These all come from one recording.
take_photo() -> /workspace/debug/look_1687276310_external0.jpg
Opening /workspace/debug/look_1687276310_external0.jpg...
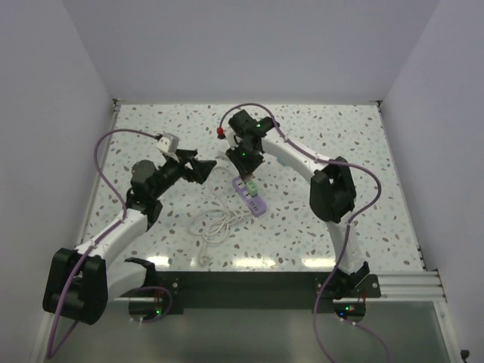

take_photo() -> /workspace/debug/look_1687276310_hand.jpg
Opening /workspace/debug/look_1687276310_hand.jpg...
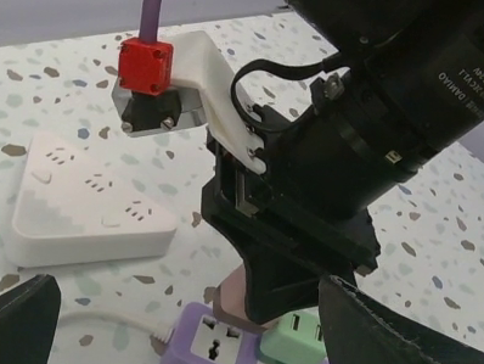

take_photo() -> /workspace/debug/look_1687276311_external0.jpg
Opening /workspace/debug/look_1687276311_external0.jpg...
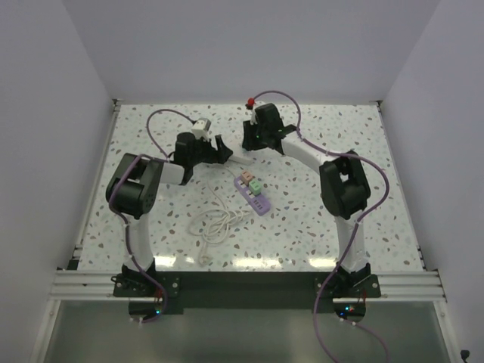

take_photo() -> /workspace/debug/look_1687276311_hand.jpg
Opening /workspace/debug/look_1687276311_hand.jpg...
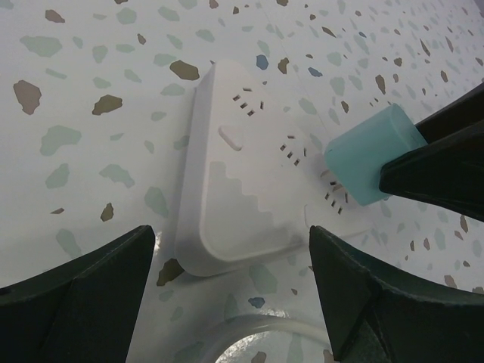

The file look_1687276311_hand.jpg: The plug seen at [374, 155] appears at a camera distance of six inches.
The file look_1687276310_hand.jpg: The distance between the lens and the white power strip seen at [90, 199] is fifteen inches.
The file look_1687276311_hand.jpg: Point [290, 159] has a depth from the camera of seven inches.
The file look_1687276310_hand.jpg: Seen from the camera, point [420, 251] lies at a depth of twenty-one inches.
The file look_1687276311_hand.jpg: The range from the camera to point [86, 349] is three inches.
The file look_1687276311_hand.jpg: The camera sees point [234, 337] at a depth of seven inches.
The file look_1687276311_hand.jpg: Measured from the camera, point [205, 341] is six inches away.
